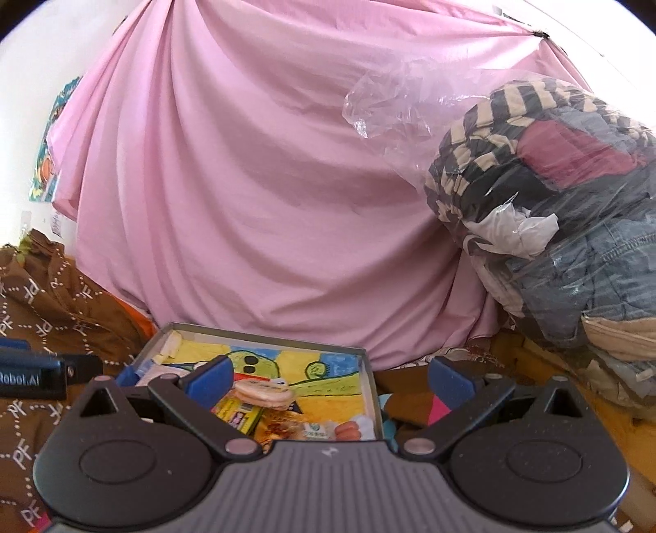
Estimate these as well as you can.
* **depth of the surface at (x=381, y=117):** 0.424 metres
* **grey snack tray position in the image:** (x=371, y=383)
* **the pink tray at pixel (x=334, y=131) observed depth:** Pink tray not visible
